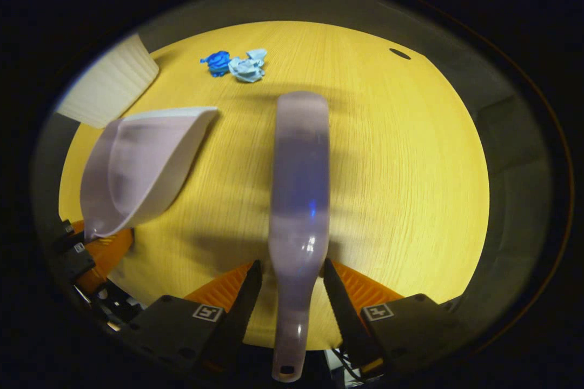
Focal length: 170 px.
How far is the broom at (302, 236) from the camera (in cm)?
11.2
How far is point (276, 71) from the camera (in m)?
0.149
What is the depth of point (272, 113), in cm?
15.0
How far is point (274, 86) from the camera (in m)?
0.149
